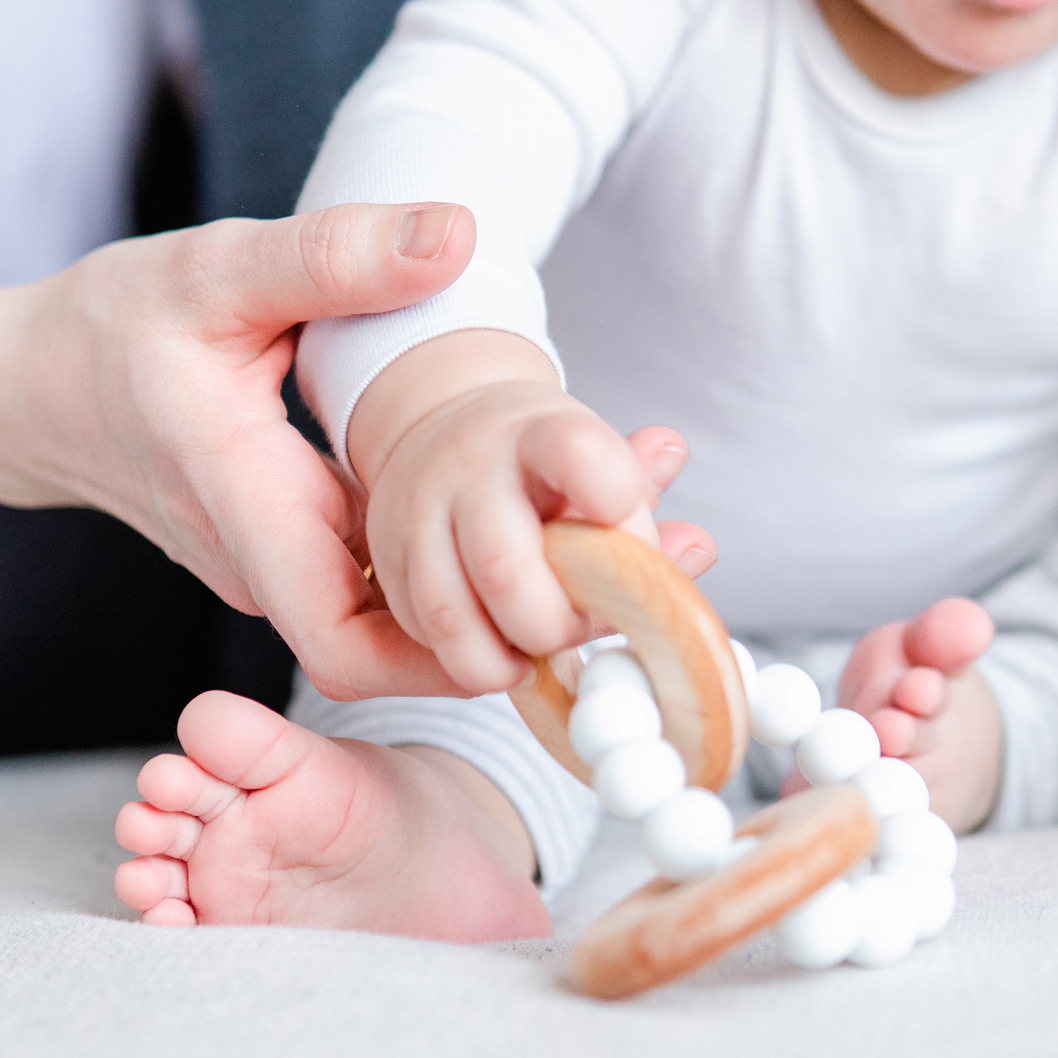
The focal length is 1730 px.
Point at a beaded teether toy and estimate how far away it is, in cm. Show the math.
Location: (701, 746)
Edges: (545, 526), (875, 962)
Size in pixels = sqrt((875 - 545)^2 + (962 - 526)^2) = 547 px
Physical size: about 11.0 cm
Distance = focal length * physical size / size in pixels = 1730 * 11.0 / 547 = 34.8 cm
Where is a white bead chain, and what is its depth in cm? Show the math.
Location: (709, 823)
Edges: (579, 693), (950, 909)
Size in pixels = sqrt((950 - 579)^2 + (909 - 693)^2) = 429 px
Physical size: about 8.7 cm
Distance = focal length * physical size / size in pixels = 1730 * 8.7 / 429 = 35.1 cm
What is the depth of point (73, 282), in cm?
50.2
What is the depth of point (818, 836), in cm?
32.5
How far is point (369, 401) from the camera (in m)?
0.424
